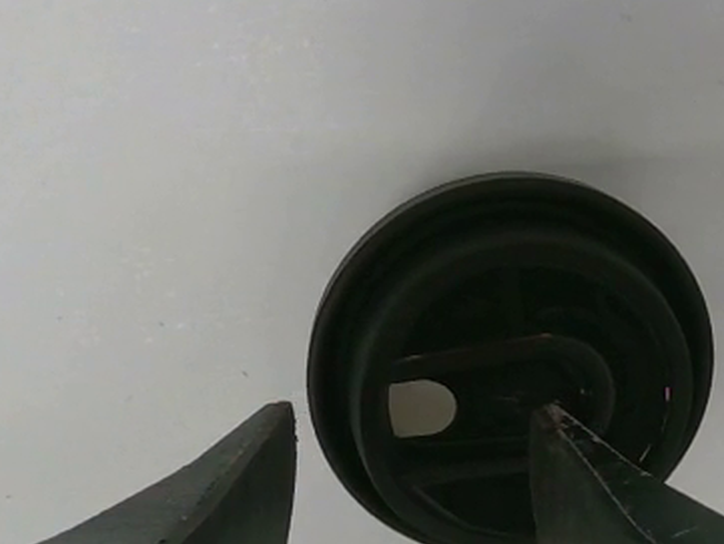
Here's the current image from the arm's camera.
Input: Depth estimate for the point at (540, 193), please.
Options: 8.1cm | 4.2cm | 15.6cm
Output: 15.6cm
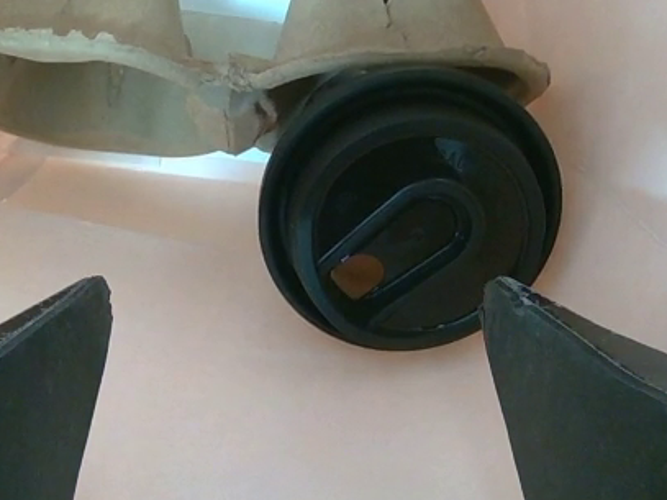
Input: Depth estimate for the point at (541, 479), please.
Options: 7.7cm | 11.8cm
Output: 11.8cm
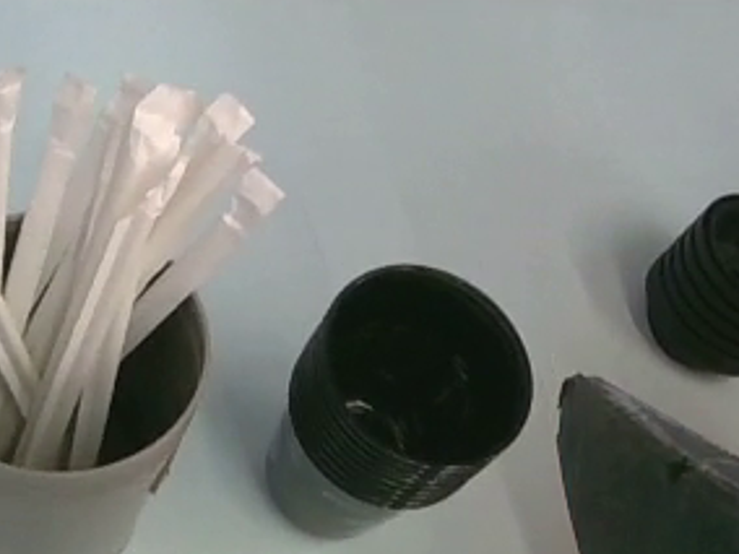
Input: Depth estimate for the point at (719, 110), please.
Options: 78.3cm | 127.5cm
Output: 78.3cm
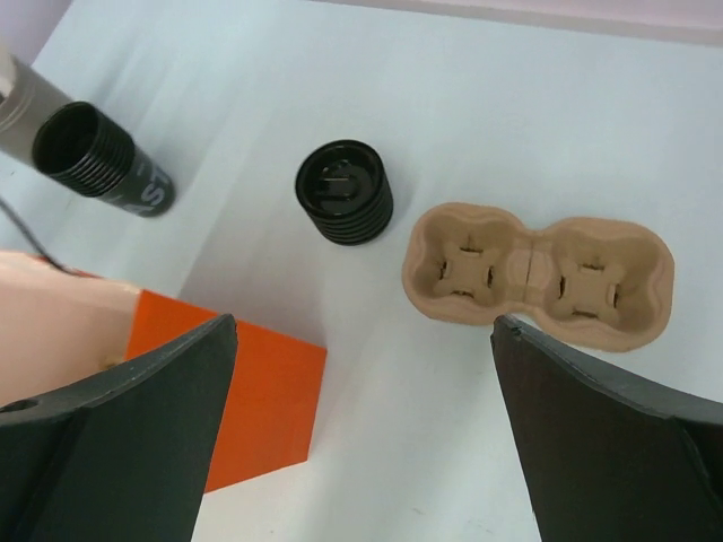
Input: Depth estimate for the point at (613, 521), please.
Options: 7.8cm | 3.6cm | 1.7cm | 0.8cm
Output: 7.8cm
